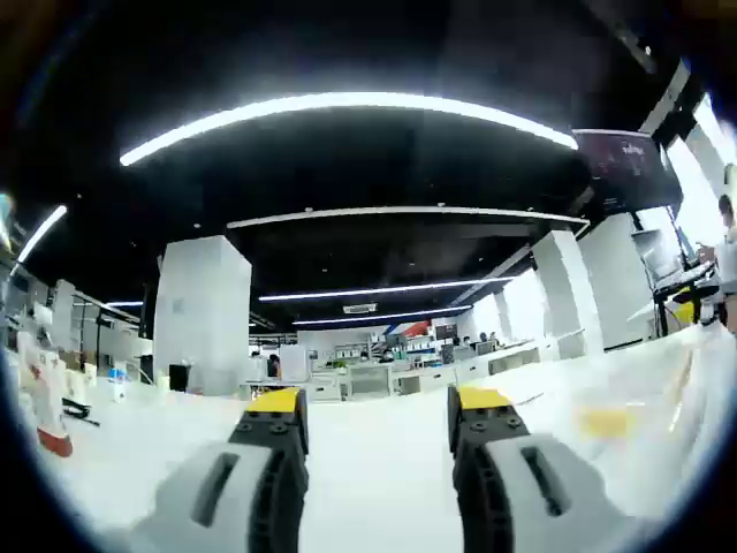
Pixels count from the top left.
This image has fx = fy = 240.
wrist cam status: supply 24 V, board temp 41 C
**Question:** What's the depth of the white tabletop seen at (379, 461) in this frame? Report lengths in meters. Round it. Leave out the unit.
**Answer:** 0.3

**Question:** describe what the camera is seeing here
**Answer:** A wide fisheye view past two yellow-tipped gripper jaws over a white table, in a big room with a black ceiling, long strip lights, white pillars and more work counters in the back.

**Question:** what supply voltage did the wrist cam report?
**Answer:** 24 V

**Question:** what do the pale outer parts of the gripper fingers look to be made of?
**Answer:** They look like molded or printed plastic.

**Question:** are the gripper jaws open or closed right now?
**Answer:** The jaws are open, with a clear gap between them.

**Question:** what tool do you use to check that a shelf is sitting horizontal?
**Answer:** a spirit level

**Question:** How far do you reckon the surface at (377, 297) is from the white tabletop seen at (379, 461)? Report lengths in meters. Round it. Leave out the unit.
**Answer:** 4.5

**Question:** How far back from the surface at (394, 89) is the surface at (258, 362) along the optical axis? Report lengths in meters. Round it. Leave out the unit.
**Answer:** 1.1

